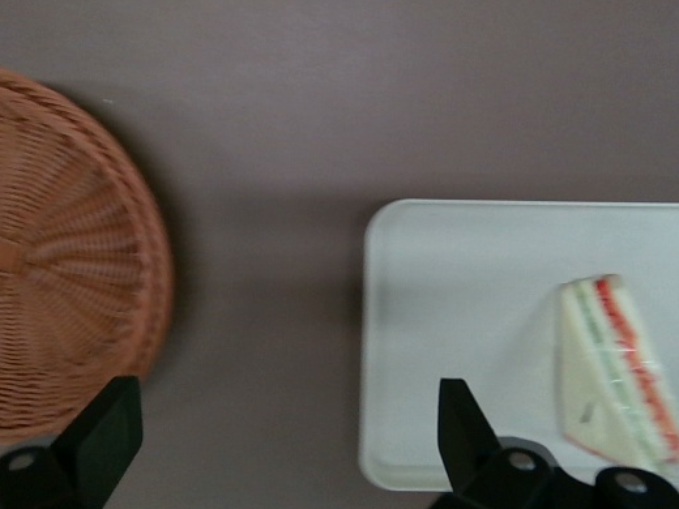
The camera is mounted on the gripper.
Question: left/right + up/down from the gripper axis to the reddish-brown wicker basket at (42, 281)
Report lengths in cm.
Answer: Left 22.4 centimetres, down 3.8 centimetres

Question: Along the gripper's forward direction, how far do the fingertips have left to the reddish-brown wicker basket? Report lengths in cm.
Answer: 24.9 centimetres

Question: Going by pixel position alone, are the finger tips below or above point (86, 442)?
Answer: Above

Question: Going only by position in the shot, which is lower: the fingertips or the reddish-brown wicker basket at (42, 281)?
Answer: The fingertips

